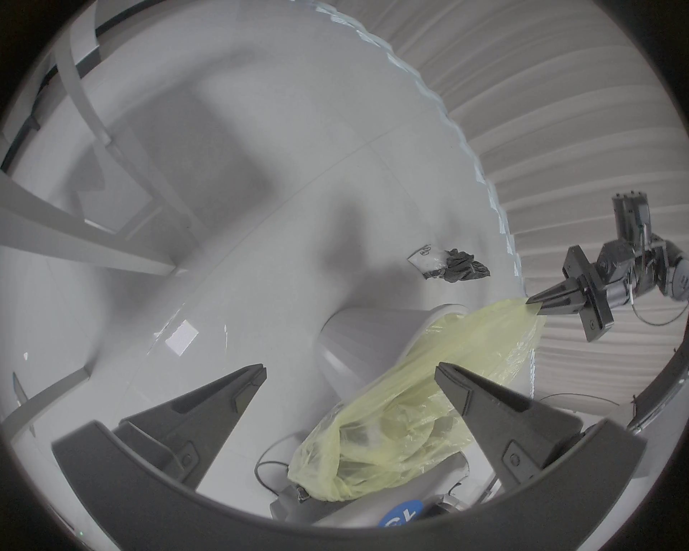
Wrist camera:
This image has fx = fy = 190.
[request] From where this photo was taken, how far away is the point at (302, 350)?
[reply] Somewhere near 35.5cm.
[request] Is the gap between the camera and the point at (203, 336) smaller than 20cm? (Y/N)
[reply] N.
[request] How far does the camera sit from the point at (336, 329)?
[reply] I'd estimate 31.5cm.
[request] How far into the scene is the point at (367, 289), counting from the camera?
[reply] Depth: 43.3cm.
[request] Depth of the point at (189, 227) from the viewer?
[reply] It's roughly 26.7cm from the lens.
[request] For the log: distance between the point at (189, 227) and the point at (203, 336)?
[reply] Somewhere around 19.5cm.
